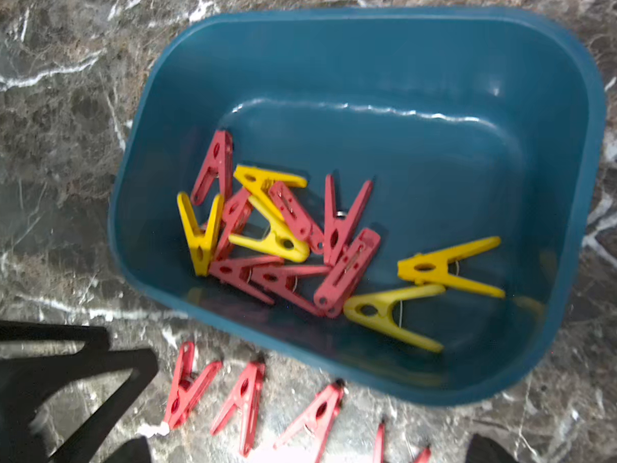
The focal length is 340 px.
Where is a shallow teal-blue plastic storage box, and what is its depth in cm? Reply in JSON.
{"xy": [450, 104], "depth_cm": 20.8}
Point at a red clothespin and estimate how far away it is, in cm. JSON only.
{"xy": [244, 399], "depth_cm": 22.7}
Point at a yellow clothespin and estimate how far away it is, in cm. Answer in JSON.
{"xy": [383, 301], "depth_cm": 19.9}
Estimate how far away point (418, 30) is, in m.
0.167
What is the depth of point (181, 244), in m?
0.262
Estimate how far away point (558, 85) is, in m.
0.149
